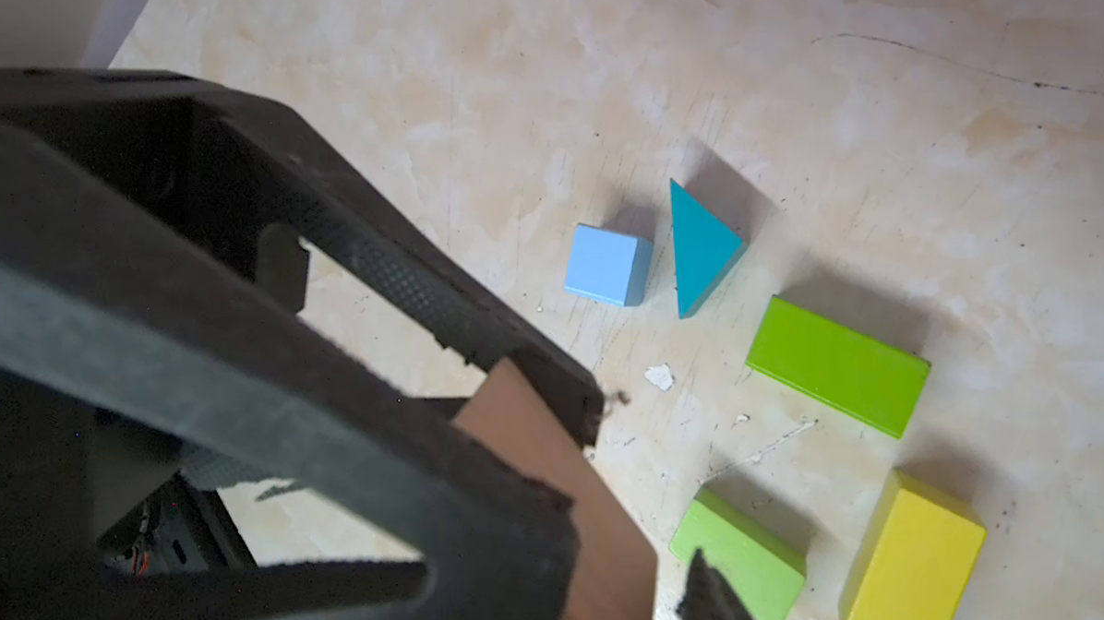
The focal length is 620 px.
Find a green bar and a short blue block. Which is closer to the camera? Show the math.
Green bar: at (813, 353), depth ~ 24.3 cm
Short blue block: at (610, 257), depth ~ 27.7 cm
Depths: 24.3 < 27.7
Closer: green bar
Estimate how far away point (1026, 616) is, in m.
0.24
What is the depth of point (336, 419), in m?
0.06
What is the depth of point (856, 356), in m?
0.24
